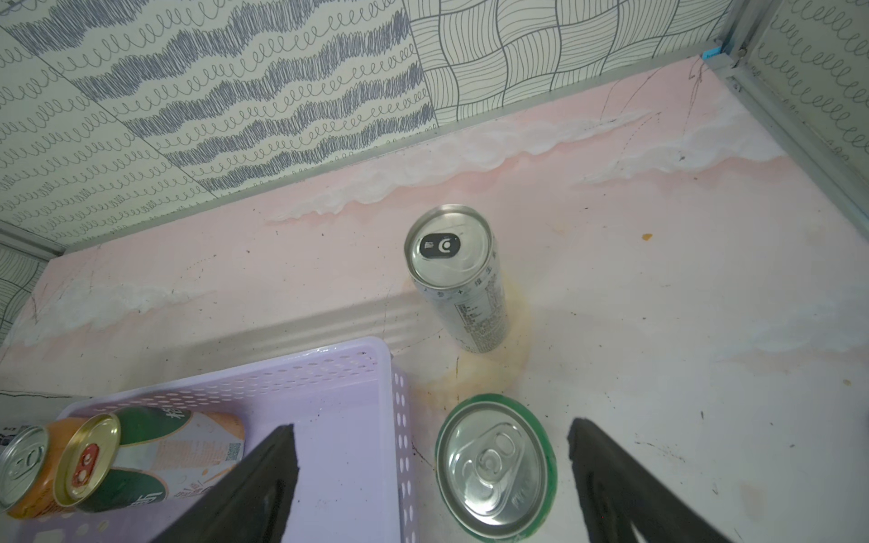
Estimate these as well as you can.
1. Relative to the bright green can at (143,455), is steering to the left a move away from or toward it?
Toward
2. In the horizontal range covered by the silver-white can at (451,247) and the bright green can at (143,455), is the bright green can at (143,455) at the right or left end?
Left
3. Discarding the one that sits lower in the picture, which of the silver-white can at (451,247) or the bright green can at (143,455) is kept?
The silver-white can
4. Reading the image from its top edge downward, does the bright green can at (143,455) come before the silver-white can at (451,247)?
No
